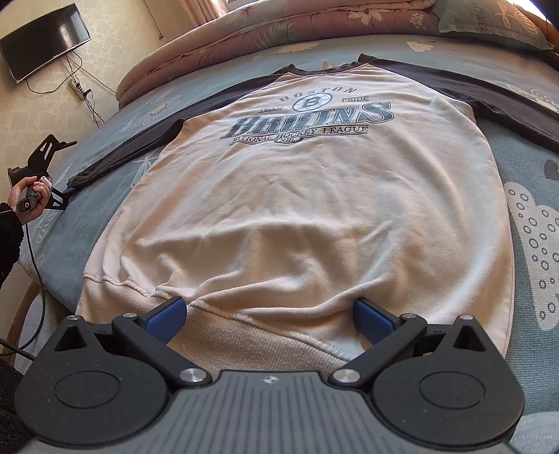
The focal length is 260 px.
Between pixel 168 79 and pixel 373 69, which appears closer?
pixel 373 69

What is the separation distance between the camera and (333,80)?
1.233 feet

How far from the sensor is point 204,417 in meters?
0.04

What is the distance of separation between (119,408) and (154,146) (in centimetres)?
47.0

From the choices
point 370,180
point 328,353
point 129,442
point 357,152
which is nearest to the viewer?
point 129,442

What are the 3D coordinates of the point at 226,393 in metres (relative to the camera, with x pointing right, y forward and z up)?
(-0.010, 0.051, -0.035)

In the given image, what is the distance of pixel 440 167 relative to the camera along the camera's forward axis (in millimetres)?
184

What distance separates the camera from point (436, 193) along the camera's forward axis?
17.3 cm

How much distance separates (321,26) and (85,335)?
1031 mm

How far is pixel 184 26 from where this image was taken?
76.52 inches

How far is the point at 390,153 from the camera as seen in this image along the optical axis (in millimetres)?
217

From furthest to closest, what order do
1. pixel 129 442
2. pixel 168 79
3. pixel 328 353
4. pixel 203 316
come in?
pixel 168 79 → pixel 203 316 → pixel 328 353 → pixel 129 442

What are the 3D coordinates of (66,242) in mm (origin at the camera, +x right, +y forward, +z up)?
(-353, 351, -5)

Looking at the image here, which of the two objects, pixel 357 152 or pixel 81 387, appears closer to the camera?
pixel 81 387

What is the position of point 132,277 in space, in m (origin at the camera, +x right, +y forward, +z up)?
(-0.128, 0.216, -0.035)

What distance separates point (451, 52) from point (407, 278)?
0.64 metres

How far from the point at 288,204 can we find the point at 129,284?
160 mm

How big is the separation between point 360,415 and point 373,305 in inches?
3.55

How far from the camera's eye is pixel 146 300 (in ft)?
0.63

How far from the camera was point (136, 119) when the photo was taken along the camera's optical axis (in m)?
0.70

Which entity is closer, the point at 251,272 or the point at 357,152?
the point at 251,272

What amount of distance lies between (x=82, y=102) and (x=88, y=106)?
2.61 inches

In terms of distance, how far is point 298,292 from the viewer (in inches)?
6.34
